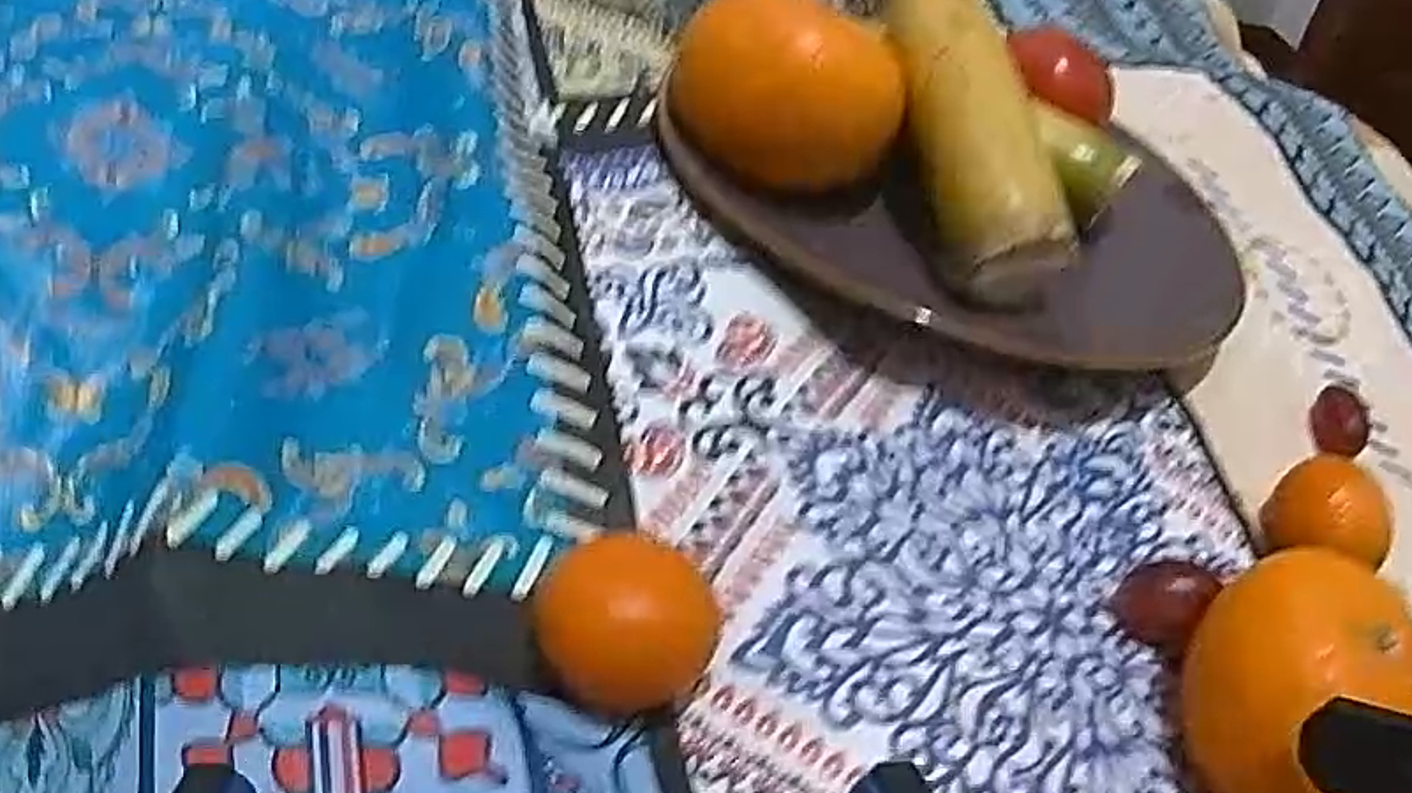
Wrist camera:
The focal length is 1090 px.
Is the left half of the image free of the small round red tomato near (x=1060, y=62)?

yes

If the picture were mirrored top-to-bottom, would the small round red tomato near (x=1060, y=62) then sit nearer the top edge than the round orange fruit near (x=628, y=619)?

no

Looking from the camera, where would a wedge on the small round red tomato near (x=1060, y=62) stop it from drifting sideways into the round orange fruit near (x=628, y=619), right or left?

left

